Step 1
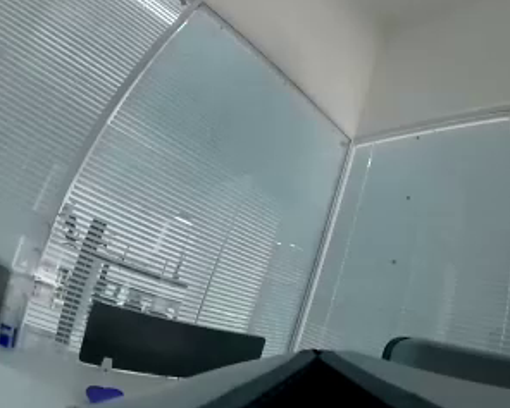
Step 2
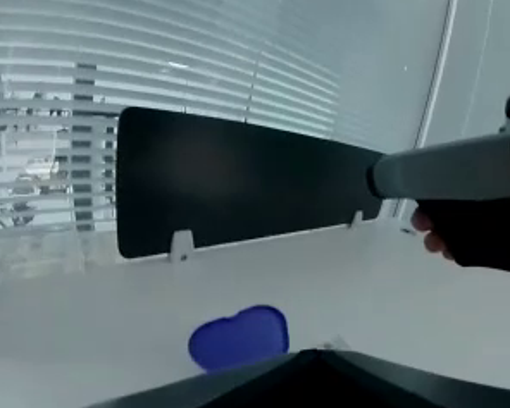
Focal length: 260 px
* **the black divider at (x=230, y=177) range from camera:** 18.4 in
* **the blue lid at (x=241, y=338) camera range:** 9.4 in
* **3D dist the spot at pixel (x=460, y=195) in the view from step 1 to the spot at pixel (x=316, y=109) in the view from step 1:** 35.5 in
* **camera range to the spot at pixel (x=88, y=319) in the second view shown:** 11.9 in
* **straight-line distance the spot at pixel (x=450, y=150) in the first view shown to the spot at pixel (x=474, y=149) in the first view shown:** 4.7 in
